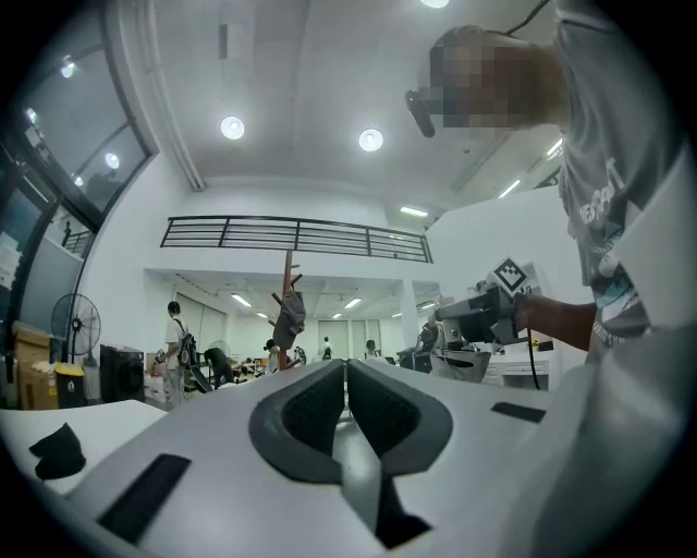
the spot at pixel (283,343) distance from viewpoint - 66 centimetres
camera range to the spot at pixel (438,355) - 28 centimetres
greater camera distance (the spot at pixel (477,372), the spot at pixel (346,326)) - the spot at pixel (346,326)
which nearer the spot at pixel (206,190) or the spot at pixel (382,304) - the spot at pixel (206,190)
